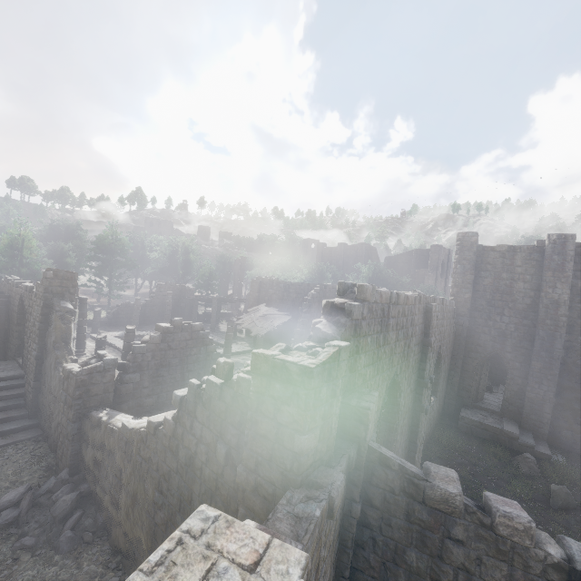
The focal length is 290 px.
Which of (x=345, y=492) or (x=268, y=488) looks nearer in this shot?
(x=268, y=488)

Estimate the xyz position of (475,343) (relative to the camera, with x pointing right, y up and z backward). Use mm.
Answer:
(12937, -3719, -20344)

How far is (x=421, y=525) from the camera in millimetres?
5930

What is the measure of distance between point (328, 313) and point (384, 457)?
3.32 metres

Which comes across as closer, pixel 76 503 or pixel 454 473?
pixel 454 473

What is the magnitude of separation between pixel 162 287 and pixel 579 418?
1458 inches

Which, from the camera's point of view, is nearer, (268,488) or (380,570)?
(268,488)

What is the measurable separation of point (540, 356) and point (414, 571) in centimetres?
1781

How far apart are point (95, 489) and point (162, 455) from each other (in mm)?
4289

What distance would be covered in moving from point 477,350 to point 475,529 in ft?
57.4

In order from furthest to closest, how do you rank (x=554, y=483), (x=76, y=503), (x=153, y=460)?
1. (x=554, y=483)
2. (x=76, y=503)
3. (x=153, y=460)

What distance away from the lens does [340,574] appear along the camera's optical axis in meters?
6.24

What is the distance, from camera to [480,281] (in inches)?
801

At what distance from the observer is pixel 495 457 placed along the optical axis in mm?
16109

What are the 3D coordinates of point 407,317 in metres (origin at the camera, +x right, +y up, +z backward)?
(4.07, -0.93, -10.13)

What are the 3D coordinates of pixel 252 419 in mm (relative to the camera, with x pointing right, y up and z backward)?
(-694, -2383, -5352)

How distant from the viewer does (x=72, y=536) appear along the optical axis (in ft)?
29.1

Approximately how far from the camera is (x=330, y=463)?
219 inches

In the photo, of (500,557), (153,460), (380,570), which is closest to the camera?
(500,557)

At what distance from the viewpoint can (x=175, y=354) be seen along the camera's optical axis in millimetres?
14094

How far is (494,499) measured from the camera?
584 centimetres

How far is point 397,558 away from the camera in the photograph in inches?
239

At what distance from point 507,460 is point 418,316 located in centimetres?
1135
